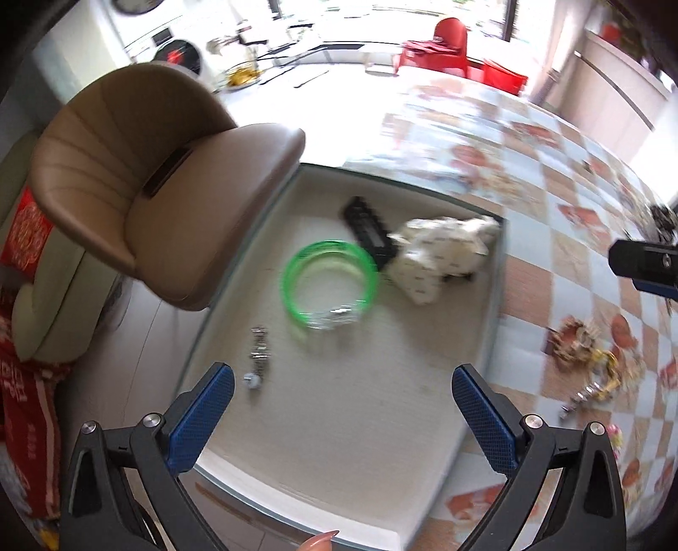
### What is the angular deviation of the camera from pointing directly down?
25 deg

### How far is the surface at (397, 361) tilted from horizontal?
1 deg

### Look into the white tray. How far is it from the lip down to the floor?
2.5 cm

